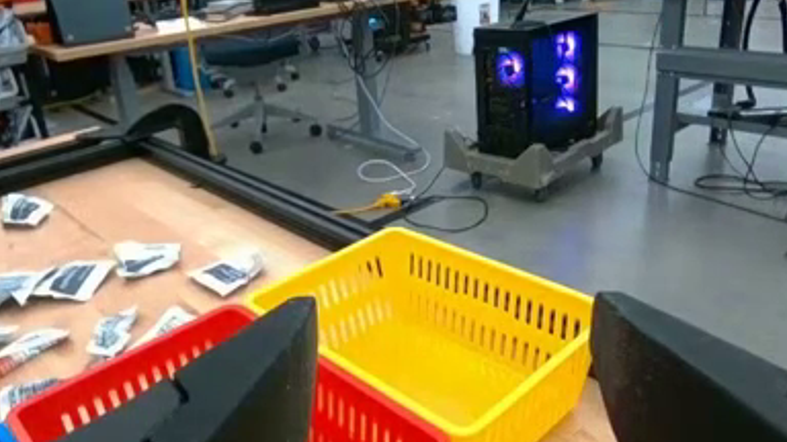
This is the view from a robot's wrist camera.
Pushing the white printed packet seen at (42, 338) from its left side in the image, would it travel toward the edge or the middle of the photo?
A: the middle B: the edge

A

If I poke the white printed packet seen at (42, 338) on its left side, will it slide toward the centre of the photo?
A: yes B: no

A

